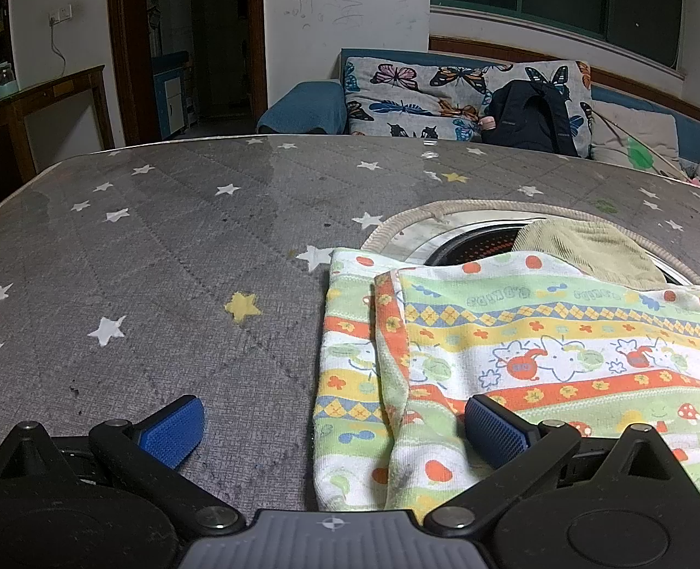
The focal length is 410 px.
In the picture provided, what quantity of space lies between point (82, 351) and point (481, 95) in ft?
5.84

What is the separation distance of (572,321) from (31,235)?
0.39 m

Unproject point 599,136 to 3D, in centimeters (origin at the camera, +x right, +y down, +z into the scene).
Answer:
(122.7, -73.7, 165.7)

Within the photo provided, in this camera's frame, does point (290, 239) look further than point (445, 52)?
No

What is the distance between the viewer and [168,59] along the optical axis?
2675mm

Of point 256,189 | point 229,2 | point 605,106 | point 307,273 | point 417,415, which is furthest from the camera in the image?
point 229,2

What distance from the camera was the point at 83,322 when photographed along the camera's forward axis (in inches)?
7.42

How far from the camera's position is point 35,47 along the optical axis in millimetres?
1631

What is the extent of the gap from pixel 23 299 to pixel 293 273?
18.1cm

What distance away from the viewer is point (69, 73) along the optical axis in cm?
175.1

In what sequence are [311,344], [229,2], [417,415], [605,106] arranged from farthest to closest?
[229,2]
[605,106]
[311,344]
[417,415]

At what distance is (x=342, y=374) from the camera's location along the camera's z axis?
0.15 m

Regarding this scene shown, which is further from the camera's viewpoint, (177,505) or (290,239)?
(290,239)

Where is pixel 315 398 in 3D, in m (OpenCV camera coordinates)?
(-0.013, 0.044, 0.156)

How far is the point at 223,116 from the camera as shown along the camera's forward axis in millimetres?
3423

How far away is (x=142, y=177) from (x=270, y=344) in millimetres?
286

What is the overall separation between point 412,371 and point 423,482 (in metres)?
0.05

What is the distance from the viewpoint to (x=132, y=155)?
431 millimetres

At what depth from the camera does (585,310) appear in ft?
0.57

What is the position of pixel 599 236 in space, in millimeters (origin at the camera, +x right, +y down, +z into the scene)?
(171, -34, 244)

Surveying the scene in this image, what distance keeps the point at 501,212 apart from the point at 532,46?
221.2 centimetres

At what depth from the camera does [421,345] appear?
0.543 ft

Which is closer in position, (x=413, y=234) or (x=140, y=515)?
(x=140, y=515)
